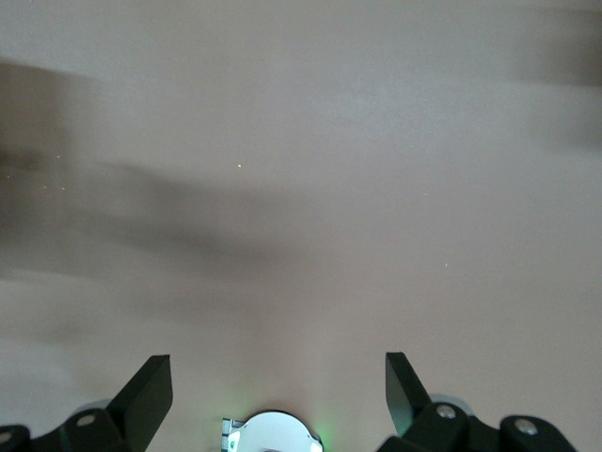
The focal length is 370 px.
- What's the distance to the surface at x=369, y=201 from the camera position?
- Approximately 60.7 cm.
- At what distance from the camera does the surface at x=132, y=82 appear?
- Approximately 58.3 cm.
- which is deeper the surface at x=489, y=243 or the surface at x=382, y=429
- The surface at x=382, y=429.
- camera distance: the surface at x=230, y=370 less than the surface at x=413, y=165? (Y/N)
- N.
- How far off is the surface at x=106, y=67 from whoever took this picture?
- Approximately 58.0 cm.
